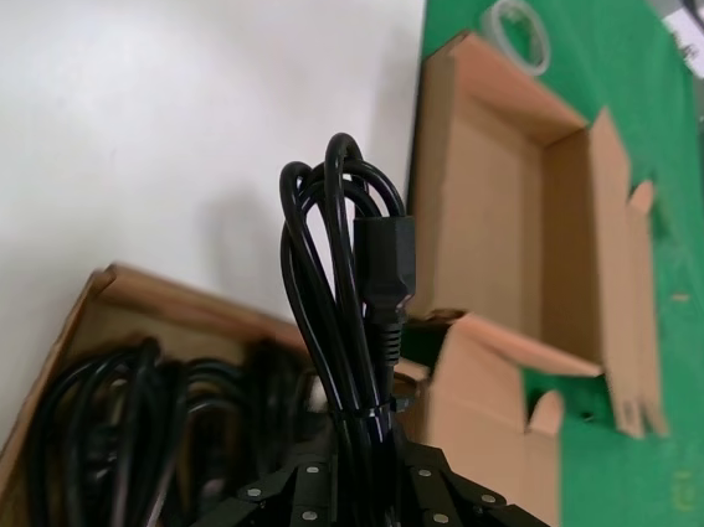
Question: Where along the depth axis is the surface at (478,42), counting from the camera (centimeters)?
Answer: approx. 39.8 cm

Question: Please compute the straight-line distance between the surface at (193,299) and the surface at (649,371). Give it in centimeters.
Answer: approx. 53.7 cm

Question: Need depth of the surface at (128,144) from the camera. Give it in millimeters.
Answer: approx. 258 mm

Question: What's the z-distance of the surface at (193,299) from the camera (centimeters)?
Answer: approx. 21.9 cm

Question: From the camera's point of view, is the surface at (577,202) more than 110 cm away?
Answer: no

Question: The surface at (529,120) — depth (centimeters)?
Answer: approx. 47.9 cm

